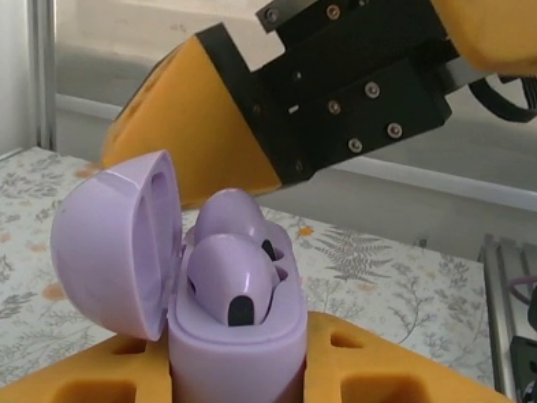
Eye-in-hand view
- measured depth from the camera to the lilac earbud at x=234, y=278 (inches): 2.9
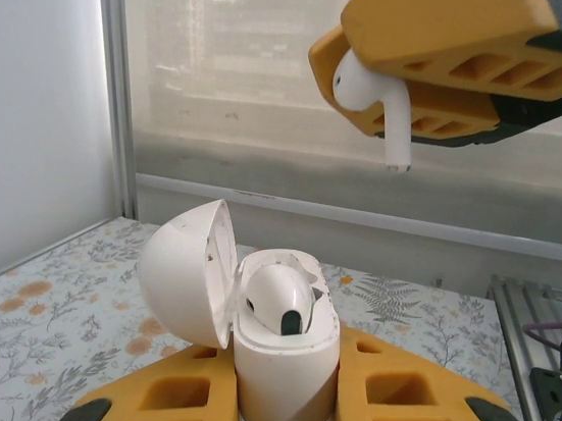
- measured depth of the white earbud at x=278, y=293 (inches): 2.8
